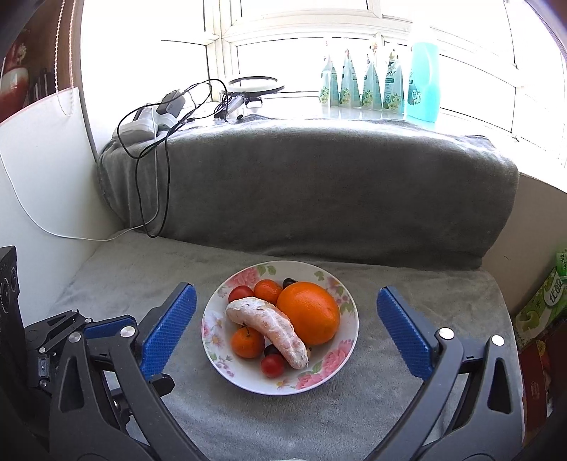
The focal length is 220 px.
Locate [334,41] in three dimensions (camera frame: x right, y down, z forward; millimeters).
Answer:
(140, -509, 439)

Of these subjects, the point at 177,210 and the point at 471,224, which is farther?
the point at 177,210

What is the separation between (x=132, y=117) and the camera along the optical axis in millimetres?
356

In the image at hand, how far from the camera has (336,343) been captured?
0.677 feet

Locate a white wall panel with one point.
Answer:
[43, 170]

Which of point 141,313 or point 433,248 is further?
point 433,248

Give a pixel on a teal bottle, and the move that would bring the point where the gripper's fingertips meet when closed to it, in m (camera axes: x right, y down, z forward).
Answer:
(422, 82), offset (0.351, -0.399, 0.257)

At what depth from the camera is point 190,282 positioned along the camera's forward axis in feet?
1.032

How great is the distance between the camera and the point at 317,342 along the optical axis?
0.651 feet

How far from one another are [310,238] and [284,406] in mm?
245

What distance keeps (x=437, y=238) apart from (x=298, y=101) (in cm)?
81.1

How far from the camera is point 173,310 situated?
83 mm

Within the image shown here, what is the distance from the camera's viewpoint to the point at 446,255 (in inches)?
11.39

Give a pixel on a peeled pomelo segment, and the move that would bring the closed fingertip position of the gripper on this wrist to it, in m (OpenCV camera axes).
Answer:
(269, 326), offset (-0.015, 0.059, 0.057)

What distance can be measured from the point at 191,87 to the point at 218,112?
97mm

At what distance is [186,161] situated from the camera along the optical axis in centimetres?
31.0

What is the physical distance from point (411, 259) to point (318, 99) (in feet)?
2.660

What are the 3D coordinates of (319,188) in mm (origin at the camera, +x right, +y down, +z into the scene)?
(47, -48, 290)

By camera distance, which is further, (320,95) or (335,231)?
(320,95)

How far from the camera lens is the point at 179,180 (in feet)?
1.098

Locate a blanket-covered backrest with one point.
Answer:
[319, 184]

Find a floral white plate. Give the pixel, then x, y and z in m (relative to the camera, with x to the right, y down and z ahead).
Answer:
(321, 378), at (0.035, 0.148, 0.170)
